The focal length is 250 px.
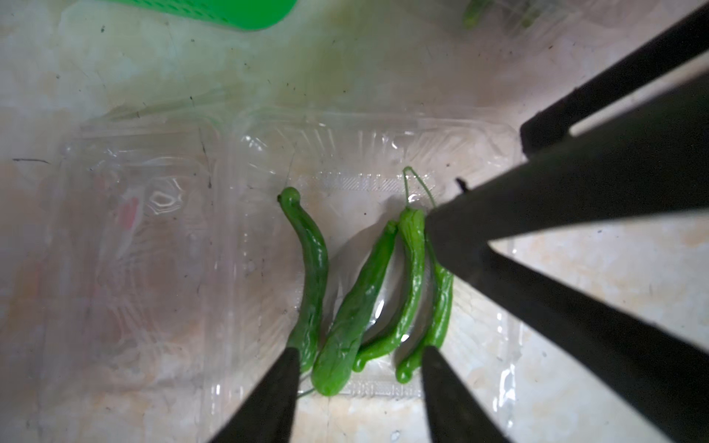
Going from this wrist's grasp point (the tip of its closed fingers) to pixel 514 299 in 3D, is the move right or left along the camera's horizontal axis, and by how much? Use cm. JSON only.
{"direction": "right", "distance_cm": 3.3}

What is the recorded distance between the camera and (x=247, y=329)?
0.539ft

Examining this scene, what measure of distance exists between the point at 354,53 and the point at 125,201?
175 millimetres

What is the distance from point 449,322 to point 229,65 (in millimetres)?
213

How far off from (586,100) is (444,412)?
0.102 m

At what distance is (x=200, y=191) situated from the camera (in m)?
0.162

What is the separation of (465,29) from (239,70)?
149mm

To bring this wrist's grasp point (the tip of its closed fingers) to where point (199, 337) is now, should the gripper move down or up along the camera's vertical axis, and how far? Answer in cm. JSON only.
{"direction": "down", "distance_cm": 2.3}

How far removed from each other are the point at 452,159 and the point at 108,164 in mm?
225

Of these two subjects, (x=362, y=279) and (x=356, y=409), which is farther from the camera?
(x=356, y=409)

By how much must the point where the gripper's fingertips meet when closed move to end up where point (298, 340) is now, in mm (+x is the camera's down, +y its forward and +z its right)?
(18, 53, -35)

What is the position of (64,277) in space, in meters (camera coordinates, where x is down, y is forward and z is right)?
(0.036, 0.163, -0.193)

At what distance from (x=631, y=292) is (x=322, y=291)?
203mm

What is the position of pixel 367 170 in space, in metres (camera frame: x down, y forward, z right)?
(-0.030, 0.163, 0.007)

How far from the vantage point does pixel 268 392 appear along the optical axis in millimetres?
71

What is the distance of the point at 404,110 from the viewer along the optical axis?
162 millimetres

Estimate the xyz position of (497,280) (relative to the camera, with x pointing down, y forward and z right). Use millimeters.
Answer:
(13, 54, 31)

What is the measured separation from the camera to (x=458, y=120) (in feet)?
0.533

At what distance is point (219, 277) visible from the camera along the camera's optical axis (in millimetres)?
164

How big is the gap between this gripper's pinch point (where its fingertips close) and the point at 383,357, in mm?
81

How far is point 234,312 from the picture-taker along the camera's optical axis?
16.4cm

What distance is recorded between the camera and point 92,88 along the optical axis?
0.161 metres

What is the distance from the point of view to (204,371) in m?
0.165
